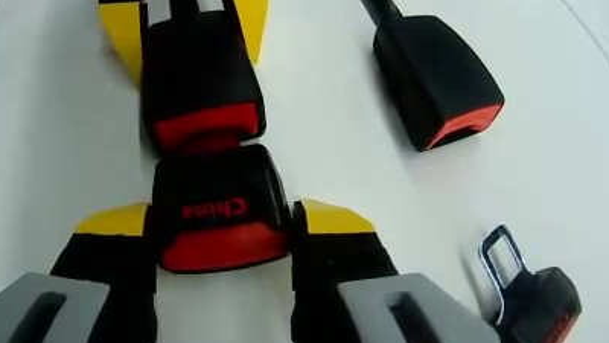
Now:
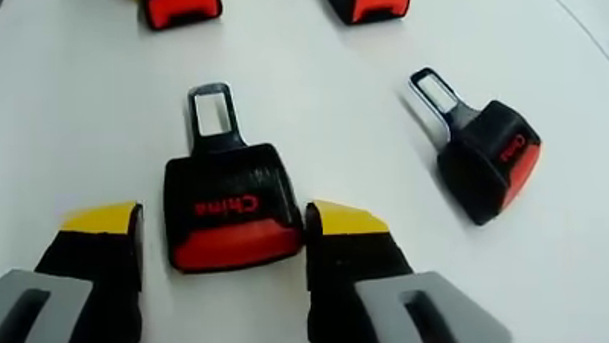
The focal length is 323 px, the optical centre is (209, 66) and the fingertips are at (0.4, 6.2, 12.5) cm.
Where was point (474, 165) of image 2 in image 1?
out of view
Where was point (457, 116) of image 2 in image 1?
[516, 287]
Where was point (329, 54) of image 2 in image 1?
[393, 186]
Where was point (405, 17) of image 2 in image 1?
[484, 131]
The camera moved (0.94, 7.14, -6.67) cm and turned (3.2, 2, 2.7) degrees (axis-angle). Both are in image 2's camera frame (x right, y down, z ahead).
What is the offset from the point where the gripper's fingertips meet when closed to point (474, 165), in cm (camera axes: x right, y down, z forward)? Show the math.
Match in image 1: out of view, so can't triangulate
Estimated depth ≈ 10.7 cm
Right of the camera ≈ 12.4 cm
Down from the camera ≈ 4.6 cm
From the fingertips = (right, down, depth) - fingertips = (12.4, 4.6, 10.7) - (0.4, 6.2, 12.5) = (12.0, -1.6, -1.8) cm
Would closing now pinch that exact spot? no
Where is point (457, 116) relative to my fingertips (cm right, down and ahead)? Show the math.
Match in image 1: (516, 287)
Lens distortion: too large to triangulate
Estimated depth ≈ 13.6 cm
Right of the camera ≈ 13.5 cm
Down from the camera ≈ 2.7 cm
From the fingertips = (right, down, depth) - fingertips = (13.5, 2.7, 13.6) - (0.4, 6.2, 12.5) = (13.1, -3.5, 1.1) cm
Would closing now pinch that exact spot? no
